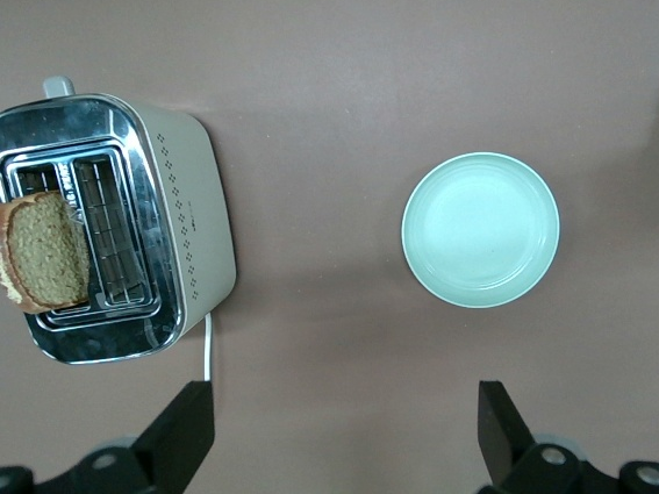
Q1. Sweeping sideways from the photo's centre, which direction gets you to the toaster before you hit the edge, left or right?
A1. left

Q2. To hide the toaster, which half of the photo should you cover, the left or right?
A2. left

